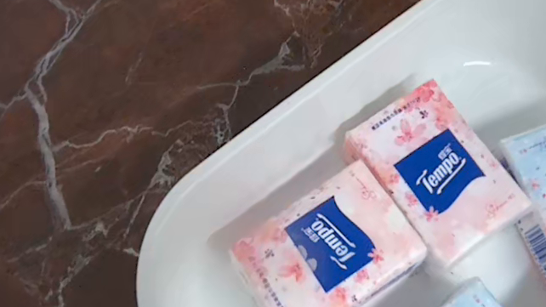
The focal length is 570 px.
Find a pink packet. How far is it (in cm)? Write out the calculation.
Pixel: (341, 243)
Edge pixels: (258, 305), (397, 209)
Span in the image = sqrt((397 - 258)^2 + (305 - 209)^2) = 169 px
Actual span: about 7.4 cm
Distance = focal length * actual span / span in the image = 570 * 7.4 / 169 = 25.0 cm
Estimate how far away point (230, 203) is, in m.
0.269
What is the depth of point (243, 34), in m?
0.327
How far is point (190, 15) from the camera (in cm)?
33.1
